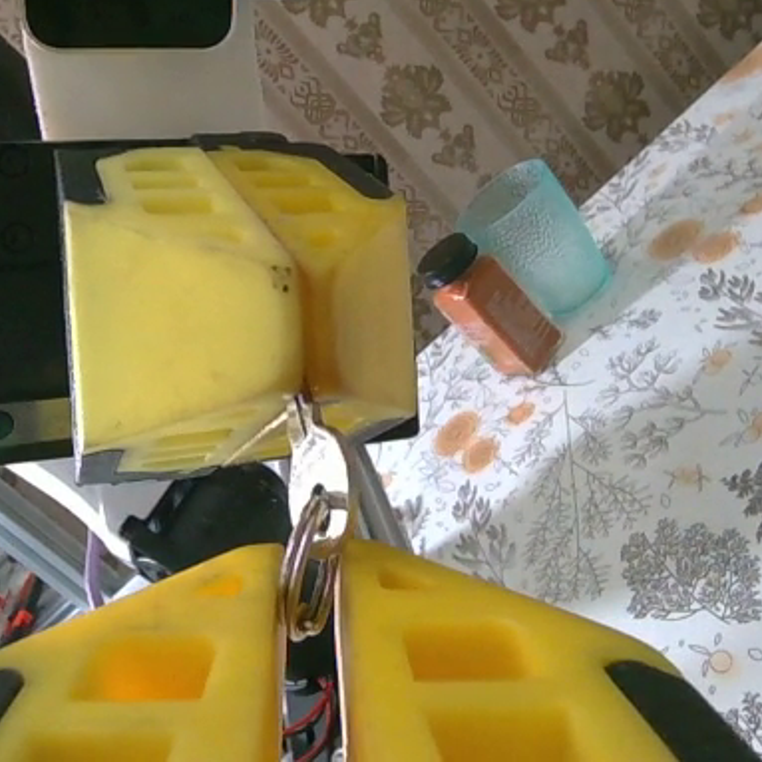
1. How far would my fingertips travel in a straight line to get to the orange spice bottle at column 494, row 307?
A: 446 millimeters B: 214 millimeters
A: 446 millimeters
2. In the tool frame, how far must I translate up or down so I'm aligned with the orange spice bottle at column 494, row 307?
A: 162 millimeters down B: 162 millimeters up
A: 162 millimeters down
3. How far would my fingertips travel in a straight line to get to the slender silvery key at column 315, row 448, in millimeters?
18 millimeters
